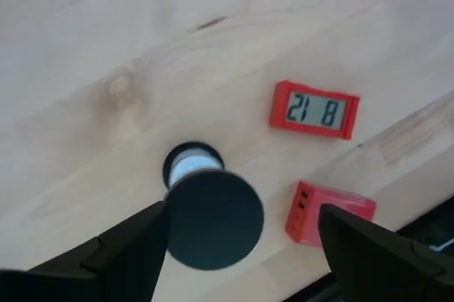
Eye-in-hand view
The direction from the red timer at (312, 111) to the red block at (312, 195) in the image: down or up?
down
Is the red timer too wide to fit between gripper fingers that open to 6.7 centimetres? Answer yes or no.
no
